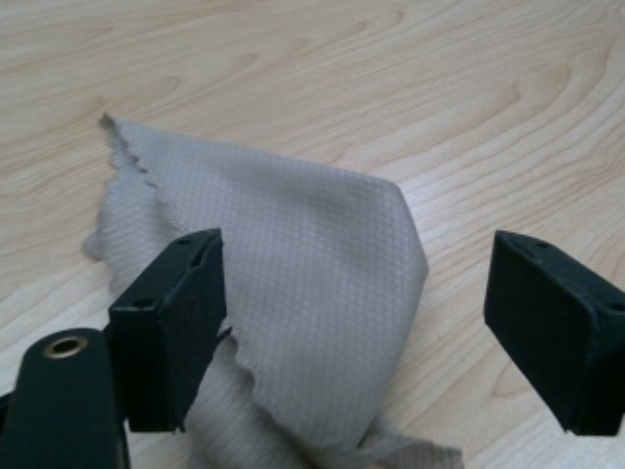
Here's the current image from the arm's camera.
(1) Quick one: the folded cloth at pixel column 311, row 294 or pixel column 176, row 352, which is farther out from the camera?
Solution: folded cloth at pixel column 311, row 294
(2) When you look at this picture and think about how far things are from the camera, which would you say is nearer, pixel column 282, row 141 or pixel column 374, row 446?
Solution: pixel column 374, row 446
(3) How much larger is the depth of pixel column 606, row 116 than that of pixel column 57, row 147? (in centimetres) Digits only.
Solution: 4.9
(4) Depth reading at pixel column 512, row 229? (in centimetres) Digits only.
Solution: 20.1
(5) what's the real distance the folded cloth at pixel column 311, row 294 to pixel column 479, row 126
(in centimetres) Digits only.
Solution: 15.9
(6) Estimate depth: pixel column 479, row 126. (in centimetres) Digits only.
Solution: 24.0
